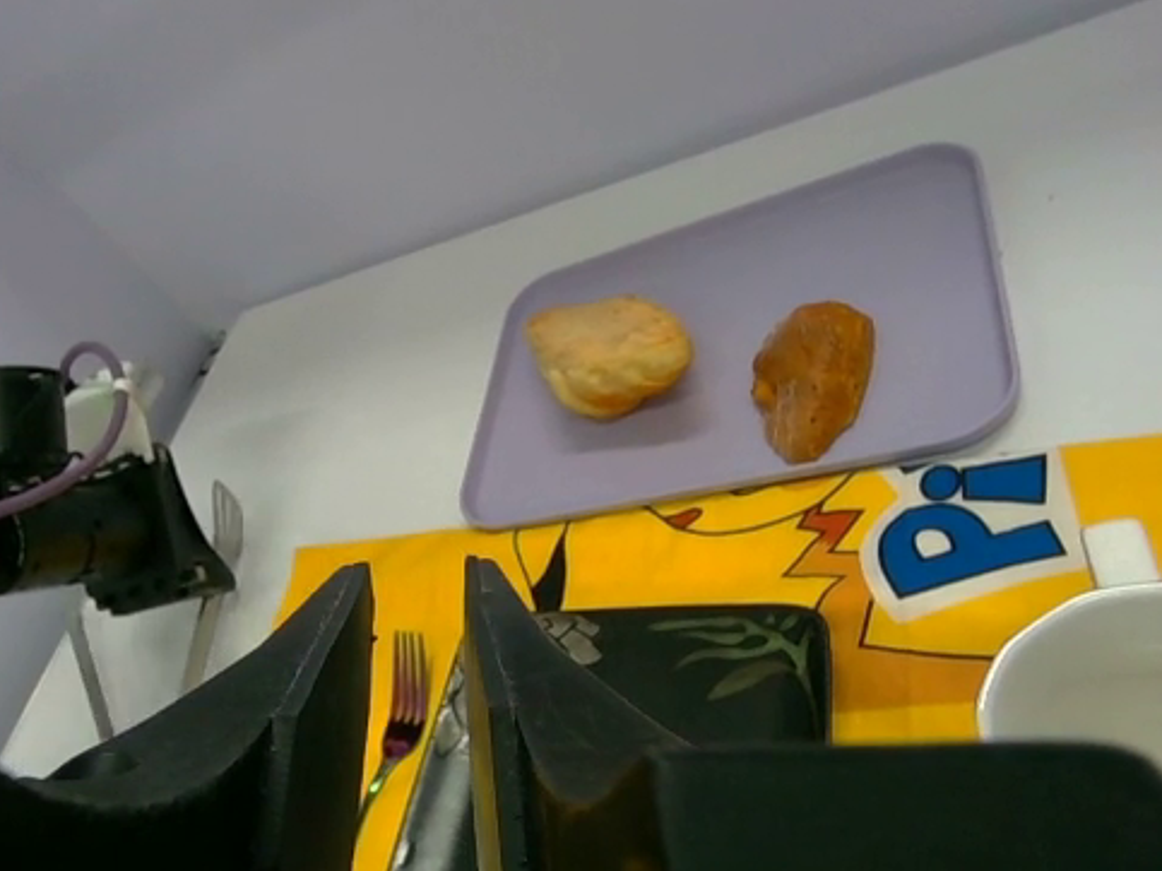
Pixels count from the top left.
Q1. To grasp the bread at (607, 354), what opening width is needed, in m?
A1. 0.079 m

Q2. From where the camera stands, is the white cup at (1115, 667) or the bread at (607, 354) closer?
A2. the white cup

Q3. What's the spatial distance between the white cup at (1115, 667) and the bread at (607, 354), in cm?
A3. 30.1 cm

